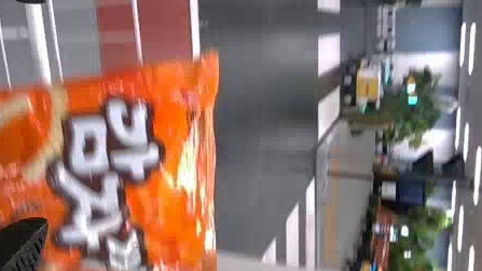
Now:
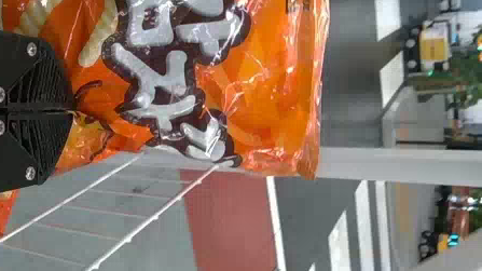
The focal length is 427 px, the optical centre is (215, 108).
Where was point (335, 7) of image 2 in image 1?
[283, 39]
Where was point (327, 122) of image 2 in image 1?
[267, 152]
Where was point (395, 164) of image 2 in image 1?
out of view
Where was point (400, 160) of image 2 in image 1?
out of view
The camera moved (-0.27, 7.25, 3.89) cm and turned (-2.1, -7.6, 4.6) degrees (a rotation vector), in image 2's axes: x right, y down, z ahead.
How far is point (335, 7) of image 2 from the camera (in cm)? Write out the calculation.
In image 1: (283, 39)
Lens distortion: small
With the camera's turn undone = (283, 39) rotated by (2.1, 7.6, -4.6) degrees = (337, 13)
Disparity in y = 13 − 7 = 6 px, too small to triangulate
Depth by eye ≈ 378.3 cm
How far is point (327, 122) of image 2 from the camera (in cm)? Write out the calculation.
In image 1: (267, 152)
Lens distortion: small
With the camera's turn undone = (267, 152) rotated by (2.1, 7.6, -4.6) degrees = (328, 130)
Disparity in y = 130 − 122 = 8 px, too small to triangulate
Depth by eye ≈ 364.4 cm
